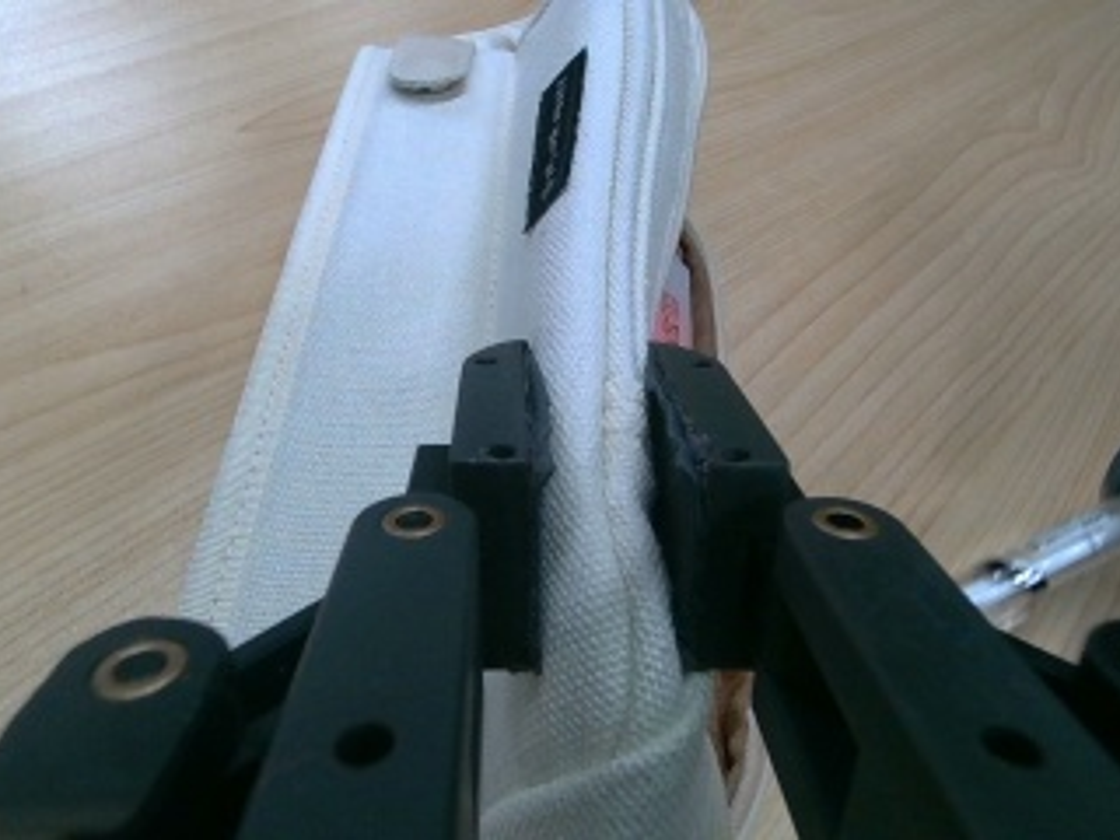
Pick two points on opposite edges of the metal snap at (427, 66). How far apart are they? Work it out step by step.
True size ≈ 2.6 cm
Opposite edges: (390, 66), (470, 66)
Size in the image = 470 − 390 = 80 px
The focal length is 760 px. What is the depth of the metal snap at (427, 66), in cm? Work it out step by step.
Distance = focal length × true size / size in the image = 760 × 2.6 / 80 = 24.7 cm
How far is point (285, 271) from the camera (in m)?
0.206
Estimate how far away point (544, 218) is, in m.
0.138
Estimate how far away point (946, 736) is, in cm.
5.0
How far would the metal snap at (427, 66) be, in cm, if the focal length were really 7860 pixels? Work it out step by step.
Distance = focal length × true size / size in the image = 7860 × 2.6 / 80 = 255.4 cm
